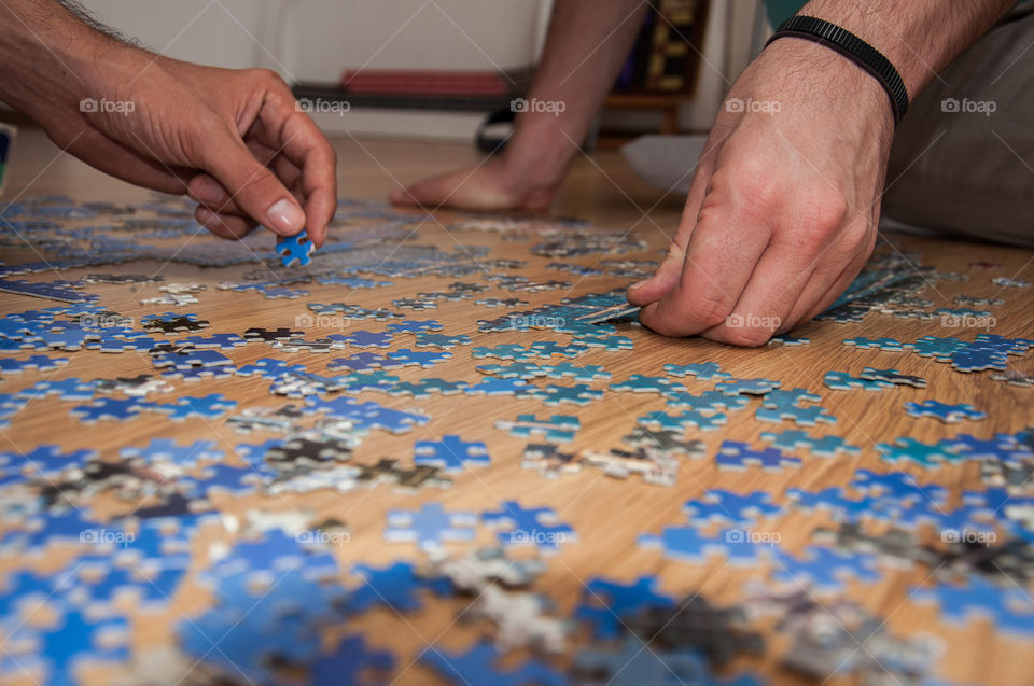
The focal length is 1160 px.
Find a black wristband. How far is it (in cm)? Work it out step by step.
Position in the image: (851, 53)
Edges: (792, 16), (907, 93)
Size in the image = √((907 - 792)² + (93 - 16)²) = 138 px
Actual size ≈ 6.3 cm
Distance = focal length · actual size / size in the image = 1160 · 6.3 / 138 = 53.0 cm
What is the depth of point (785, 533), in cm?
37.1
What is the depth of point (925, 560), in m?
0.36
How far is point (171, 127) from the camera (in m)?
0.59
